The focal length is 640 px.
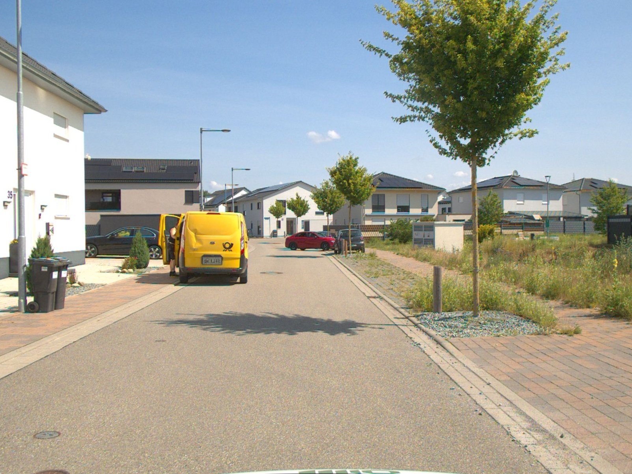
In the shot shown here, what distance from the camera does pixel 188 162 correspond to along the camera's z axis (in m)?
75.5

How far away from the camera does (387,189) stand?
247 feet

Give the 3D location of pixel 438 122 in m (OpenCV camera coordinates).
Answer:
(1.94, -1.72, 10.08)

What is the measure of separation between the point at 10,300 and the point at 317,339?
7871mm

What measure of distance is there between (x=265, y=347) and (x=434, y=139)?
177 inches

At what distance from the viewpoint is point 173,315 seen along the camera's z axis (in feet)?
38.5

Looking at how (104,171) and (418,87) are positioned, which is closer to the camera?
(418,87)

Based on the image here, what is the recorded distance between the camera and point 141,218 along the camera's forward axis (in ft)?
222

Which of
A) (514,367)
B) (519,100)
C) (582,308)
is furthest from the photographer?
(582,308)

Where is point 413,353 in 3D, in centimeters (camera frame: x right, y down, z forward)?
(126, 144, 827)

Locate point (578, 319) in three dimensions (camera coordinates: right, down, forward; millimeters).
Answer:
(4351, 1305, 10579)

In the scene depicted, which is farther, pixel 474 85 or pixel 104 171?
pixel 104 171

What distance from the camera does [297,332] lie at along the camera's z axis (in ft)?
32.6

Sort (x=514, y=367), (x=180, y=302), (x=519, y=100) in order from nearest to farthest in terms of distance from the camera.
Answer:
(x=514, y=367) → (x=519, y=100) → (x=180, y=302)

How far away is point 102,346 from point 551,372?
565 cm

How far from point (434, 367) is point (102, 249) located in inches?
965

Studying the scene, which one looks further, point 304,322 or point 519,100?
point 304,322

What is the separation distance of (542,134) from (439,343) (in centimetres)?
373

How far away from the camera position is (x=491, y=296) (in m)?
12.3

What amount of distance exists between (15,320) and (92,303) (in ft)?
9.11

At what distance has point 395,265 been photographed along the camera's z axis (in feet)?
85.7

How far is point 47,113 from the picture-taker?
20900 millimetres

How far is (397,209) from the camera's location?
251ft
